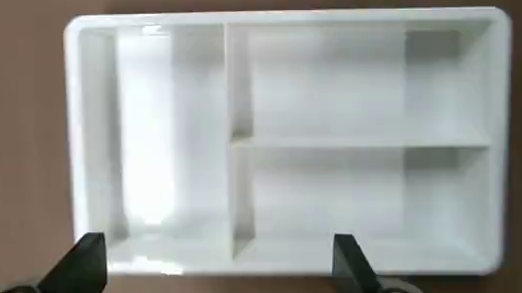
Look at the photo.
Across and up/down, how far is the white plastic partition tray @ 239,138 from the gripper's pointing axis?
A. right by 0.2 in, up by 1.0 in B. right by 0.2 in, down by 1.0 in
A.

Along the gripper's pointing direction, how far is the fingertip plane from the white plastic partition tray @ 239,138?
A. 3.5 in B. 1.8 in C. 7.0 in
A.

